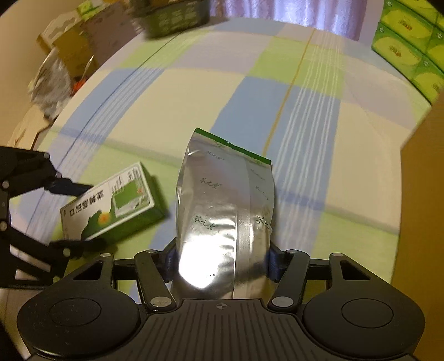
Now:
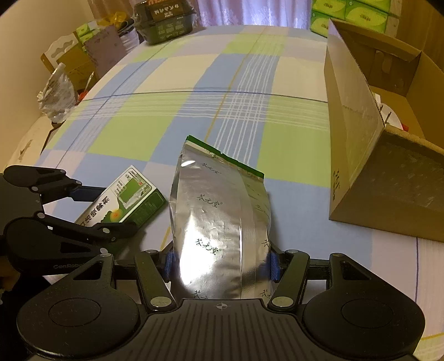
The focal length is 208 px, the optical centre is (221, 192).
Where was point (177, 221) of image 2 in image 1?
moved
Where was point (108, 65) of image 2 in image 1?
[111, 48]
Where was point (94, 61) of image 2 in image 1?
[92, 45]
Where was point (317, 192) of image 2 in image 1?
out of view
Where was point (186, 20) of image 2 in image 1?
[201, 7]
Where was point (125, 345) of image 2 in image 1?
on the gripper
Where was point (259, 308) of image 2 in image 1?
on the gripper
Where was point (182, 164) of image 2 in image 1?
moved
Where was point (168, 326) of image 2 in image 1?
on the gripper
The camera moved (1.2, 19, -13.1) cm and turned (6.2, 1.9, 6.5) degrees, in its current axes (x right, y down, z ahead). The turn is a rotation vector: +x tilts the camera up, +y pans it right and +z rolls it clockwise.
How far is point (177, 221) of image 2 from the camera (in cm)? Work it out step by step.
In image 1: it moved, so can't triangulate
Depth by eye ~ 11.7 cm
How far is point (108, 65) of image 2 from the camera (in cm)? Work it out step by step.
In image 1: (111, 48)
Lens distortion: too large to triangulate
Depth by eye ~ 98.8 cm
